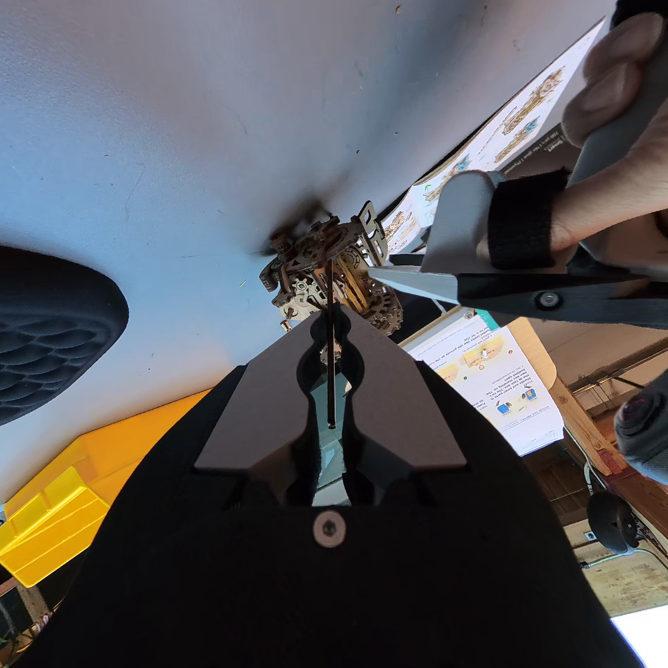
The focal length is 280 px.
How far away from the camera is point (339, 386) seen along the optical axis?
85.32 inches

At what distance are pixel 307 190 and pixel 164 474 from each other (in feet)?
0.501

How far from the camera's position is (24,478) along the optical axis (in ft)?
1.011

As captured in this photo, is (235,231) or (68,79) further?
(235,231)

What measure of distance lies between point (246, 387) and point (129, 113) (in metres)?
0.087

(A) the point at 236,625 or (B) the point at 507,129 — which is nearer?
(A) the point at 236,625

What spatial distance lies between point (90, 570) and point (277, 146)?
0.474 ft

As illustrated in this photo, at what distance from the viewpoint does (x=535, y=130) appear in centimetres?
30.3

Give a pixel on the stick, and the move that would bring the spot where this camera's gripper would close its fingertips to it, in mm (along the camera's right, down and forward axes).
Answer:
[331, 361], offset (0, 26, -25)

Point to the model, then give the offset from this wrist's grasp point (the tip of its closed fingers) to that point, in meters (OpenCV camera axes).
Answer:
(318,267), offset (-0.008, -0.025, 0.010)

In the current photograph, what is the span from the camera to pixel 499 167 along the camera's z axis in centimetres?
34.5

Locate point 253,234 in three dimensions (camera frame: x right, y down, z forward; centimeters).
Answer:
(-4.8, -6.0, 16.8)

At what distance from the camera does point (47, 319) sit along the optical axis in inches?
4.14

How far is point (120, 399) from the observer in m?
0.272

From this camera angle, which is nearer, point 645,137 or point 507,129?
point 645,137

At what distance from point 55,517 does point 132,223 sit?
47.2cm

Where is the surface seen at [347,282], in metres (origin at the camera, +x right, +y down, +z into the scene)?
(0.009, -0.034, 0.186)

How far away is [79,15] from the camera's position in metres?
0.061

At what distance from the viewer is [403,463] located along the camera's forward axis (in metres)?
0.065
